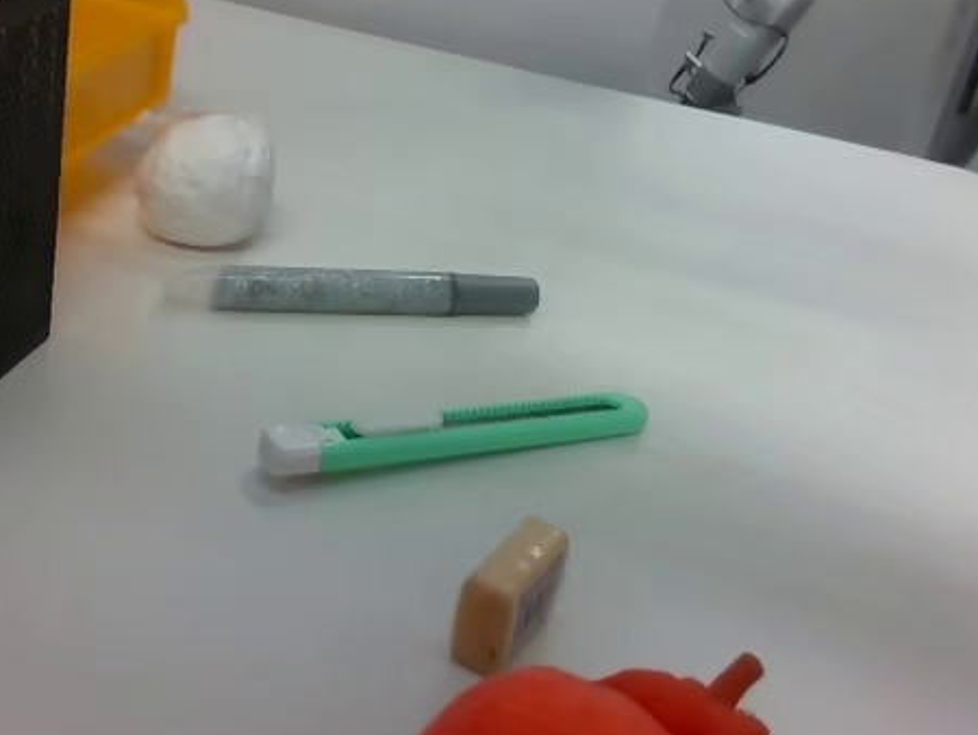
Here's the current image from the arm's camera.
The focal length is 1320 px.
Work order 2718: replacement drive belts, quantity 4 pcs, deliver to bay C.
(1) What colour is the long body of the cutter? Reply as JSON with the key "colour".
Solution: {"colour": "green"}
(2) Tell me if the paper ball located at <205, 177> would slide into a 0.03 m opening without touching the sides.
Solution: no
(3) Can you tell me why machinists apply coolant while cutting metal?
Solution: It carries away heat and reduces friction, so the cutting tool lasts longer.
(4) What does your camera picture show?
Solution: A white tabletop holds several small items, including a cutter, a tube and a small block, with a bright bin and a dark object at the left edge.
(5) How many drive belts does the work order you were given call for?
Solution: 4 pcs
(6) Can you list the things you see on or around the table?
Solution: Utility knife, glitter tube, white lump, tan block, red object, yellow bin, black object
